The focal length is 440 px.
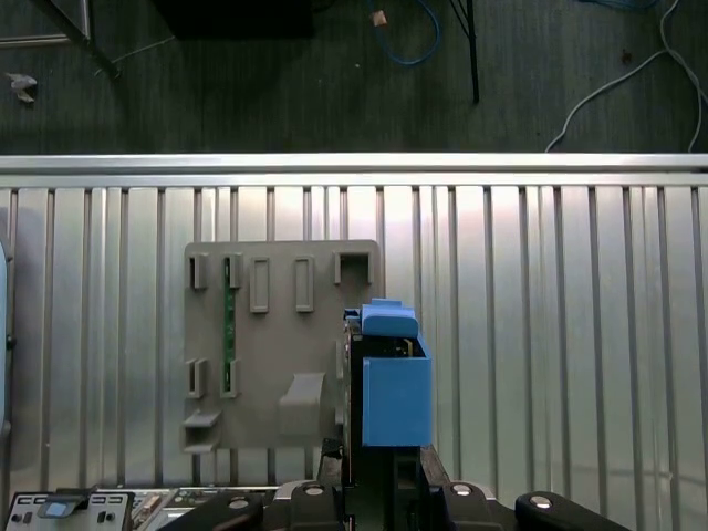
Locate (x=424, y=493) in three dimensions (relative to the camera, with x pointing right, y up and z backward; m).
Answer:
(0.019, -0.060, -0.116)

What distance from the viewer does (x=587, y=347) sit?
1.561ft

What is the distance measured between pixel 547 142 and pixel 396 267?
42.78 inches

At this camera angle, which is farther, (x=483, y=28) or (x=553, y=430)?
(x=483, y=28)

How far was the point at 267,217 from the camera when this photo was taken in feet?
1.543

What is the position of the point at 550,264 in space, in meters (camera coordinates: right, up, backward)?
(0.215, 0.007, -0.480)

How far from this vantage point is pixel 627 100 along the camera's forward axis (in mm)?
1349

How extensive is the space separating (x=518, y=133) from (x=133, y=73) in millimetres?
1185

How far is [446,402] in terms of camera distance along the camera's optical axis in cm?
46.9

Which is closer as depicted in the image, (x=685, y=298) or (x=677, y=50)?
(x=685, y=298)

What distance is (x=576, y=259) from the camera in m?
0.481

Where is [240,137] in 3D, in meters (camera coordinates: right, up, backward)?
(-0.342, 0.399, -1.306)

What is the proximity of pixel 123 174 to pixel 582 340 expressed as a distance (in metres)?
0.533

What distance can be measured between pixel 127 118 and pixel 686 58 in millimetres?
1742

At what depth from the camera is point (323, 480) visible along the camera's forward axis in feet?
0.386

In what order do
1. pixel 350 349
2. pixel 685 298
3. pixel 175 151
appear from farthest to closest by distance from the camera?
pixel 175 151 → pixel 685 298 → pixel 350 349

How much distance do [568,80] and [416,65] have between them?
1.559 ft

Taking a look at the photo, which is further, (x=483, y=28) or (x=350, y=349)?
(x=483, y=28)

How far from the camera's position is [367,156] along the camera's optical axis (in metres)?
0.478

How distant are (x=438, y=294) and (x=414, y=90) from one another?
1033 mm

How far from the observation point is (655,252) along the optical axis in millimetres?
483

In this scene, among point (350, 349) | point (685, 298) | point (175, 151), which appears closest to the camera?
point (350, 349)

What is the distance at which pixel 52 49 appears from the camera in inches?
51.64
